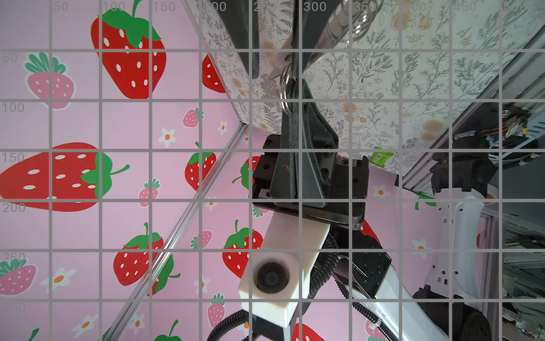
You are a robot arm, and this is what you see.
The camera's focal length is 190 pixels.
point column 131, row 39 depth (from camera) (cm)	47.1
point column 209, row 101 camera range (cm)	74.9
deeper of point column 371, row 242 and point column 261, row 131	point column 261, row 131
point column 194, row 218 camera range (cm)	83.3
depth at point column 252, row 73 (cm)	8.8
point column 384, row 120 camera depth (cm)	52.3
